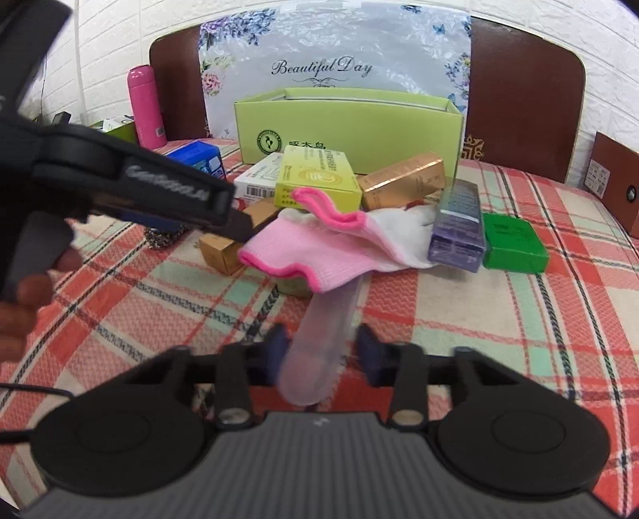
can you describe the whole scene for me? a table with a red, white and green plaid cloth holds a pile of small boxes, a pink and white fabric item and a clear plastic tube, with an open green box behind them. a black gripper reaches in from the bottom, and a hand with another black device is on the left. behind the table there's a white brick wall, brown chair backs and a plastic bag that says beautiful day.
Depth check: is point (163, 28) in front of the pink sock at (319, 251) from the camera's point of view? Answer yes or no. No
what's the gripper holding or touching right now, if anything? looks like a clear plastic tube between its fingers
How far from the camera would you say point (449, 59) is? It's 346 mm away.
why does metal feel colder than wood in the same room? metal conducts heat away from your skin faster than wood does.
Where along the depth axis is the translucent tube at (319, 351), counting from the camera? It's 130 mm away.
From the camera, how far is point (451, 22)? Around 308 mm.
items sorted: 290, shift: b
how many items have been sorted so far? 290 items
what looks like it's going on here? a gripper seems to be picking up or sorting items from a pile on a table.
